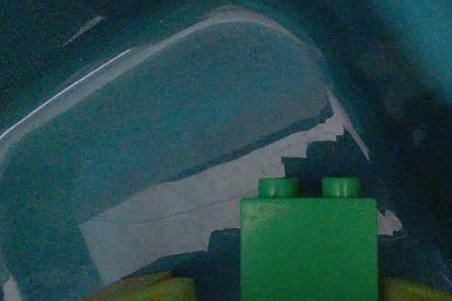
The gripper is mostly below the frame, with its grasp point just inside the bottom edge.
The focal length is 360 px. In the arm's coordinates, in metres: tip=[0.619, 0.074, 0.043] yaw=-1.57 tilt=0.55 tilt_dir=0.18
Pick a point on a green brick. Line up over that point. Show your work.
Green brick: pixel (308, 278)
Where the gripper would land: (285, 295)
Error right in the picture ≈ 0.006 m
Error up in the picture ≈ 0.008 m
Picture right, in the arm's axes = (cos(yaw), sin(yaw)) = (cos(-1.57), sin(-1.57)) = (0.001, -1.000)
Picture up, in the arm's axes = (-sin(yaw), cos(yaw)) = (1.000, 0.001)
Move = error right × picture right + error up × picture up = 0.006 × (0.001, -1.000) + 0.008 × (1.000, 0.001) = (0.008, -0.006) m
New position = tip + move = (0.619, 0.074) + (0.008, -0.006) = (0.627, 0.068) m
Length of the move = √(0.008² + (-0.006)²) = 0.010 m
Lined up to begin with (within 0.02 m)? 0.010 < 0.02, so yes
